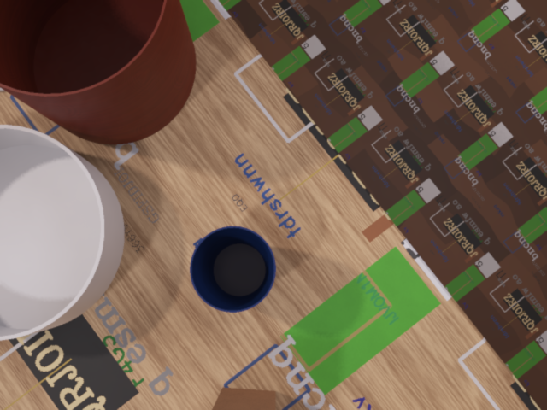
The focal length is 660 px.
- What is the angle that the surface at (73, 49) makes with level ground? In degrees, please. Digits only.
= 0
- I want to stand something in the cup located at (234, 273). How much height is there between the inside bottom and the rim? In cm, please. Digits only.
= 8
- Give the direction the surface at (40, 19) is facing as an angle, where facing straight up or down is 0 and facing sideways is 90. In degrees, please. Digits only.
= 89
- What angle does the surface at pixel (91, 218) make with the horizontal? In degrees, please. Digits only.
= 0
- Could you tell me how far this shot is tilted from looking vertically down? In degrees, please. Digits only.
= 6
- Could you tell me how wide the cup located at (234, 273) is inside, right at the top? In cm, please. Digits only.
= 5
